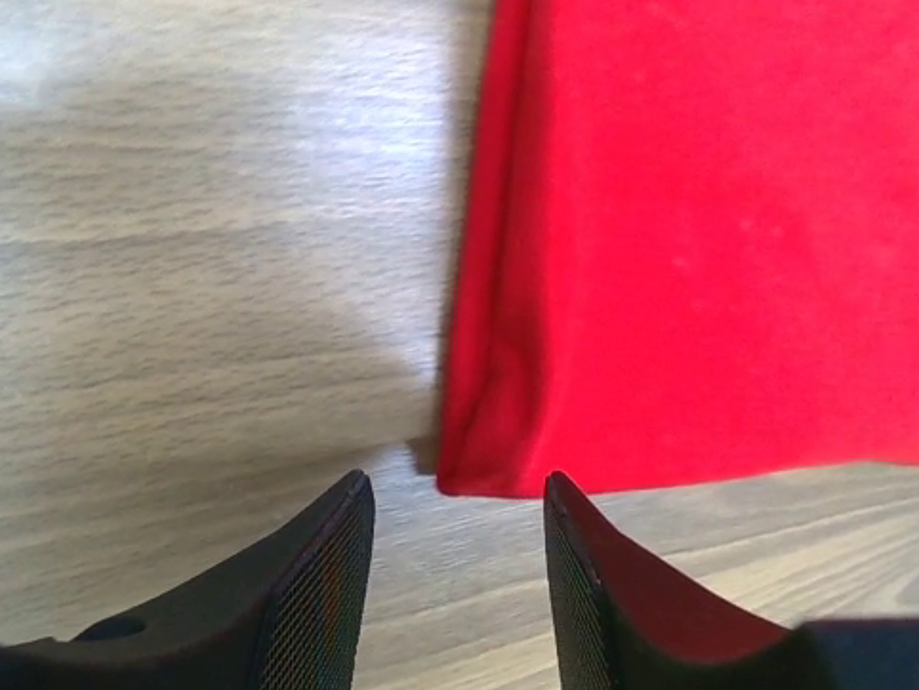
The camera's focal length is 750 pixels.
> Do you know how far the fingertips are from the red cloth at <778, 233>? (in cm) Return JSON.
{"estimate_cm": 10.6}
